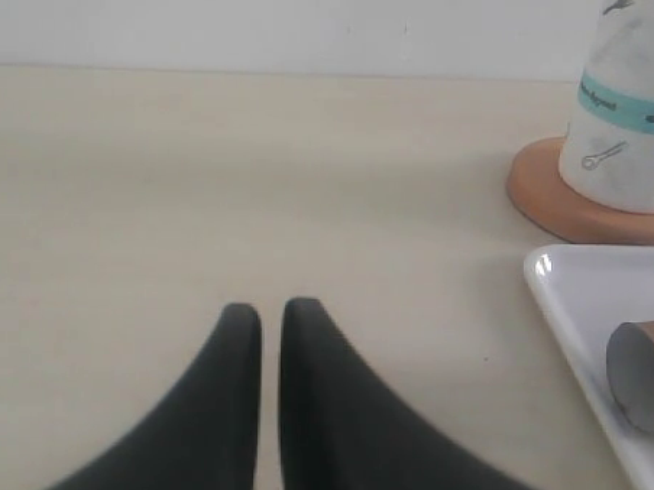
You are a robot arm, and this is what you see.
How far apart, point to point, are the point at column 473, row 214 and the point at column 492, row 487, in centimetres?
44.5 centimetres
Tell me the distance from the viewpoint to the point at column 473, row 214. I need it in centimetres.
50.1 centimetres
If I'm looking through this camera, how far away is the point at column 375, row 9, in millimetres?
643 millimetres
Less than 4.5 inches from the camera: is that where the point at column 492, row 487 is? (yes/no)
yes
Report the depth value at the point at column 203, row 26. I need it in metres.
0.640 metres
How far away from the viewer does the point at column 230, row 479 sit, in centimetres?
6.6 centimetres
